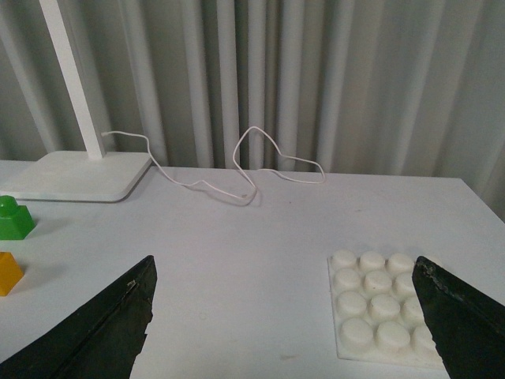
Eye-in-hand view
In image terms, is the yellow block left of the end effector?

Yes

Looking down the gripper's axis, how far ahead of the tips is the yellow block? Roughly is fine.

18 centimetres

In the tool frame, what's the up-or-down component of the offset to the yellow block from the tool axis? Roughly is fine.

18 centimetres down

